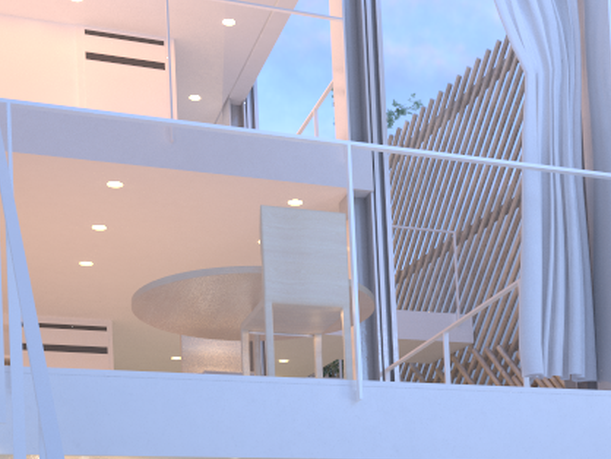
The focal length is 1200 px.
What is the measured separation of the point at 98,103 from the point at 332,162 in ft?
5.43

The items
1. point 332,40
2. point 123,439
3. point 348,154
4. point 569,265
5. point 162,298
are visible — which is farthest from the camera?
point 332,40

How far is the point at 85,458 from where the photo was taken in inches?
91.9

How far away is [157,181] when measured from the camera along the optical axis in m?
4.68

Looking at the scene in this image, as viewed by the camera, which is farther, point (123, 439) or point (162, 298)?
point (162, 298)

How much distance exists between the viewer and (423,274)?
769 cm

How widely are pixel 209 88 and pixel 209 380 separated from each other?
14.5ft

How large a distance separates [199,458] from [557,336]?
3.03 feet

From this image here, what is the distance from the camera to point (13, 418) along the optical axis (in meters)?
1.75

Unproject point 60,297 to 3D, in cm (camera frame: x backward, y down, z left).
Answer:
(-598, 34, 114)

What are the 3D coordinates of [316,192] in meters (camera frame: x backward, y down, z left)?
(-4.78, -0.12, -0.05)

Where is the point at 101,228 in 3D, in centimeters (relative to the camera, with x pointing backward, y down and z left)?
(-511, 2, 80)

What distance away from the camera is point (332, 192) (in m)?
4.78

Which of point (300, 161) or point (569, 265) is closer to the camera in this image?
point (569, 265)

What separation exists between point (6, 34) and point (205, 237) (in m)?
1.46

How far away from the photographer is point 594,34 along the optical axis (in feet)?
9.98

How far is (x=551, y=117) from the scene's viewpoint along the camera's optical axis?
299 cm

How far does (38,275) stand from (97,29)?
1.20 meters

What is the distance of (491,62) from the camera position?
7212 millimetres

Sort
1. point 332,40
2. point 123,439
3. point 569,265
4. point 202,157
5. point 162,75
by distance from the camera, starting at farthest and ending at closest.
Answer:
point 162,75 → point 332,40 → point 202,157 → point 569,265 → point 123,439

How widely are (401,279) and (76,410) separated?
18.8 ft

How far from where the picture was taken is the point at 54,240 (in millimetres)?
5244
